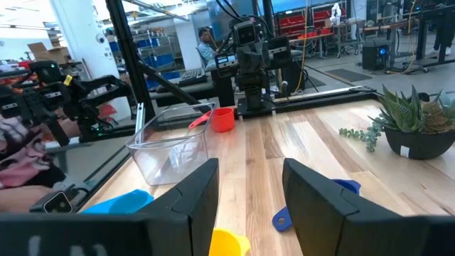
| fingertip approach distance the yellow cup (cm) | 9.8 |
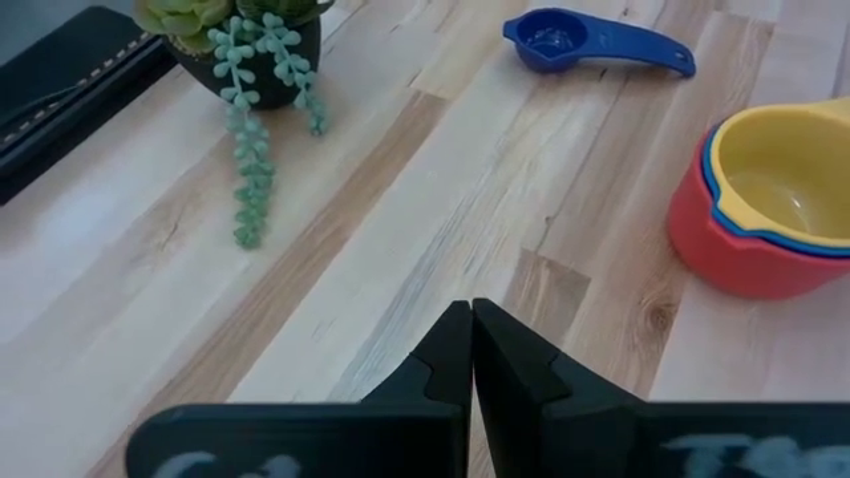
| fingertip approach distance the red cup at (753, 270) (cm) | 7.6 |
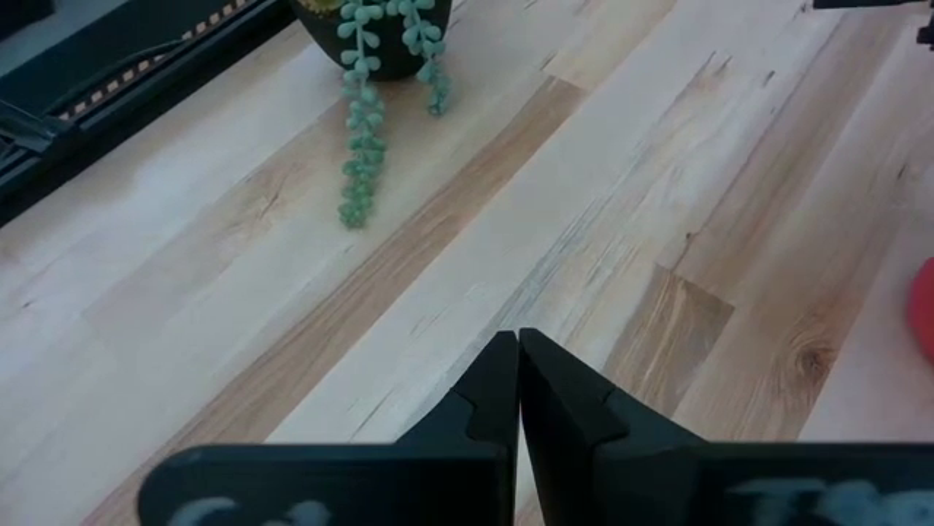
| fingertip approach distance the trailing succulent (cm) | 19.2 |
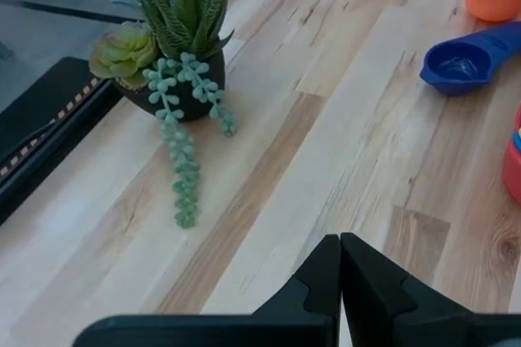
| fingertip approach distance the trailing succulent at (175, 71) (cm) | 19.8 |
